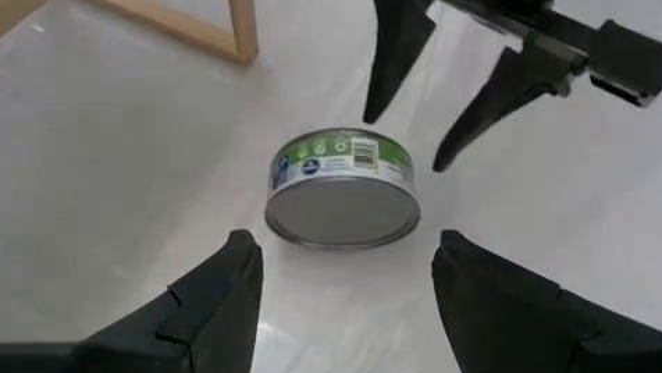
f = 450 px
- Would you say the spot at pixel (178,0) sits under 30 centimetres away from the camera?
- No
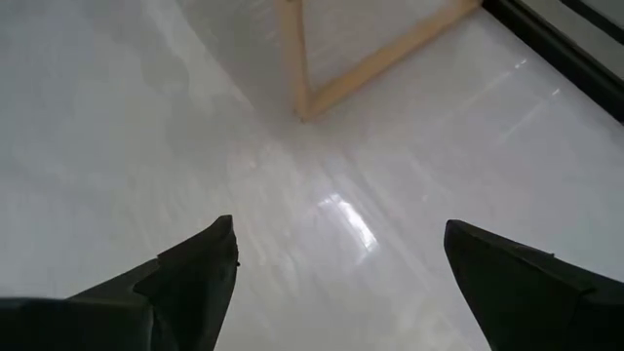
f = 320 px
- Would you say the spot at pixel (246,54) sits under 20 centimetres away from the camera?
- No
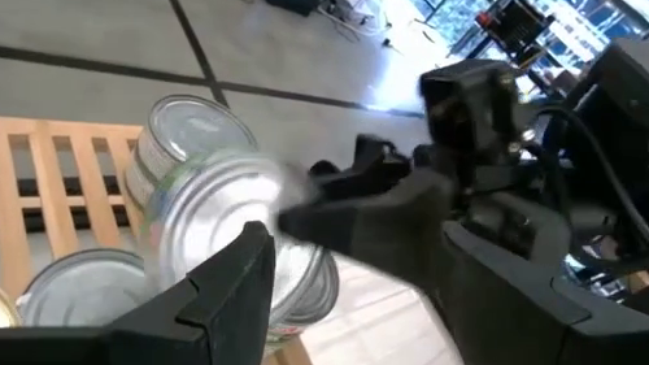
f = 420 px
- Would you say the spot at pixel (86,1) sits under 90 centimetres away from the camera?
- No
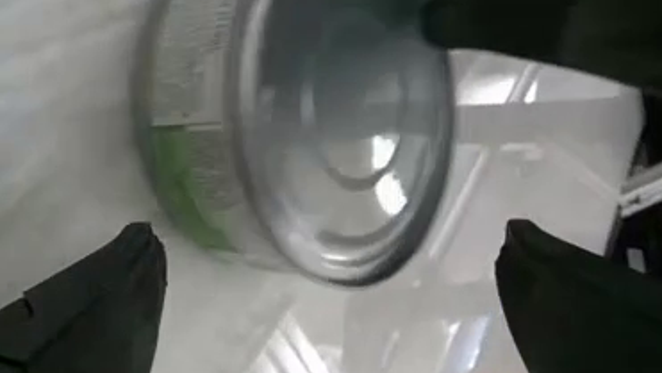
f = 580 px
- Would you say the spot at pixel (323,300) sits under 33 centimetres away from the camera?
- Yes
